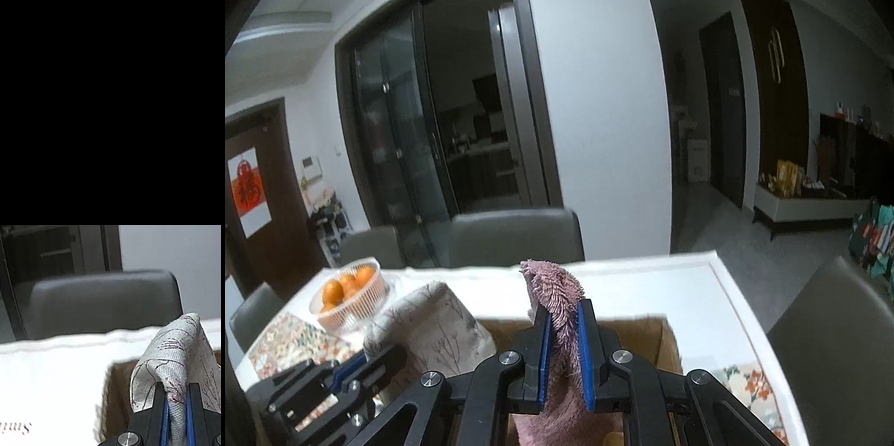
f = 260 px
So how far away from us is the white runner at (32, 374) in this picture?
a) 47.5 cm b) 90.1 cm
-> a
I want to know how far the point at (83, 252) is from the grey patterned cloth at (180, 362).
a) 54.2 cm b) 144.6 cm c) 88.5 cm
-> b
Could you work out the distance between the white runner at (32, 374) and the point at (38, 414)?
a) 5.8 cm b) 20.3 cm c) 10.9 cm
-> c
